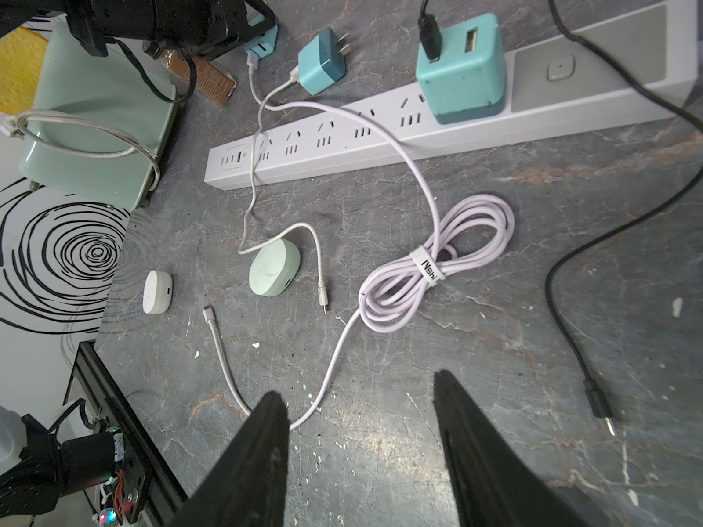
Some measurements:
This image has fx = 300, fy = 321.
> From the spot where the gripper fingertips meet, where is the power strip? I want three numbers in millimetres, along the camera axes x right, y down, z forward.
[-5, -148, 169]
